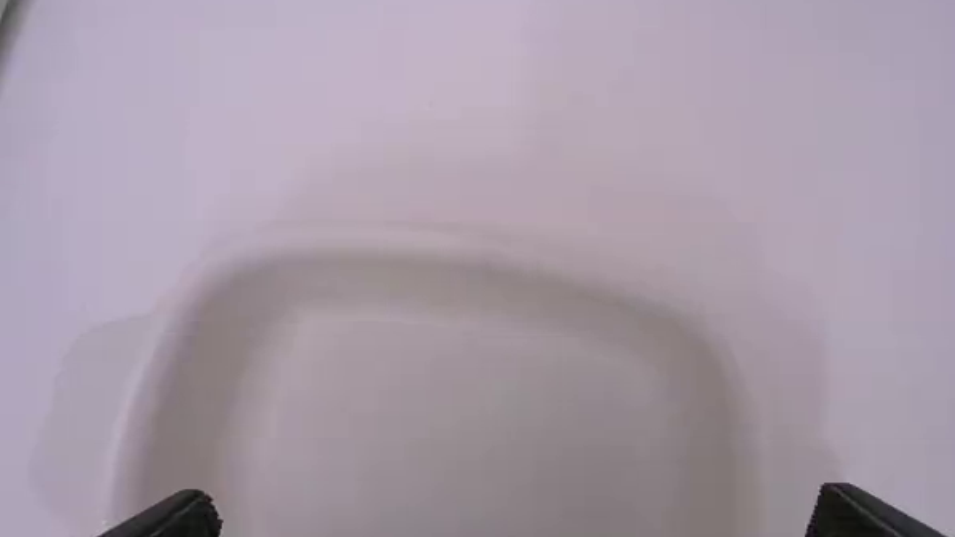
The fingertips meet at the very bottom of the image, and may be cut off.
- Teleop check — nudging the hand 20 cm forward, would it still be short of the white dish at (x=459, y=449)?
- Nope
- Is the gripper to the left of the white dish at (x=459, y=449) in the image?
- Nope
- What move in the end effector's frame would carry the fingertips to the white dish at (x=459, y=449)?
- 2.0 cm left; 7.2 cm down; 10.3 cm forward
